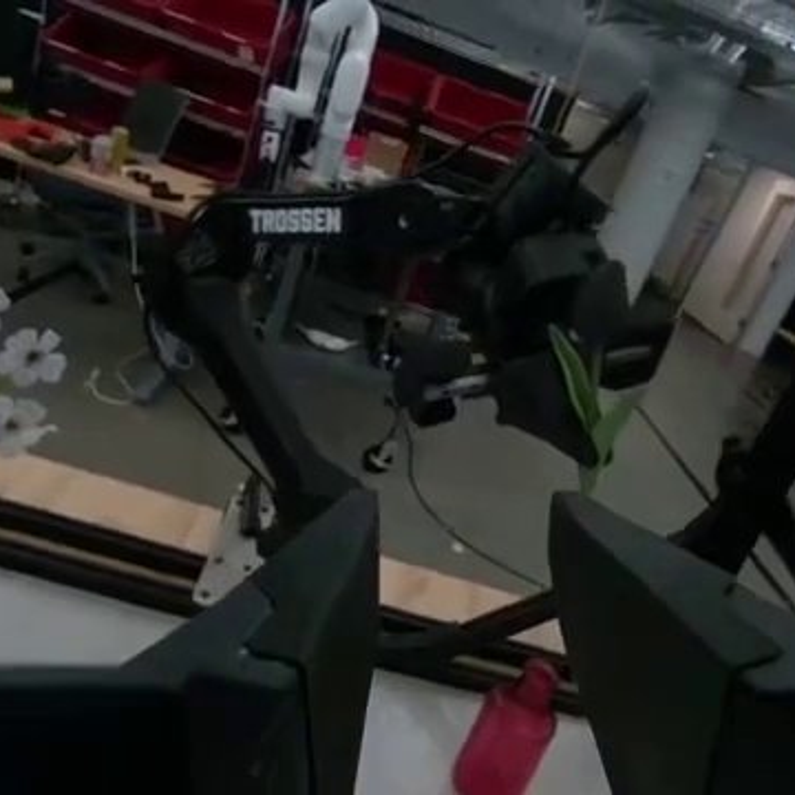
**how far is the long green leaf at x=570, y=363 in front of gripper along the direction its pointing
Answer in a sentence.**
The approach depth from the fingertips to the long green leaf at x=570, y=363 is about 0.337 m.

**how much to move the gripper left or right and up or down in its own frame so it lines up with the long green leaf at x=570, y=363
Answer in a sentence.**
To line the gripper up with the long green leaf at x=570, y=363 in its own frame, it should move 0.092 m to the right and 0.074 m down.

